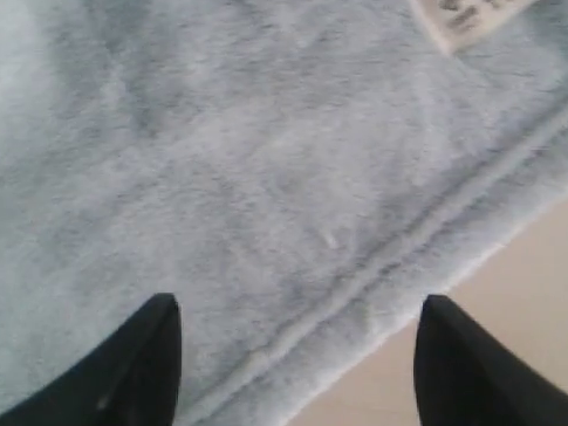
depth of the point at (42, 197)
A: 102 millimeters
B: 171 millimeters
Answer: B
The point at (265, 61) — depth?
A: 36 millimeters
B: 163 millimeters
C: 77 millimeters
D: 345 millimeters
Answer: B
How far is the point at (232, 233) from where the picture was taken?
A: 174 millimeters
B: 299 millimeters
Answer: A
the hem at pixel (437, 218) vs the point at (5, 420), which is further away
A: the point at (5, 420)
B: the hem at pixel (437, 218)
Answer: B
How far back from the lens is the point at (1, 187)?
A: 115 millimeters
B: 77 millimeters
C: 171 millimeters
D: 254 millimeters
Answer: C
Say the depth of the point at (162, 49).
A: 97 millimeters
B: 162 millimeters
Answer: B
At what distance from the camera does the point at (214, 247) appear?
A: 45 millimeters
B: 88 millimeters
C: 174 millimeters
Answer: C
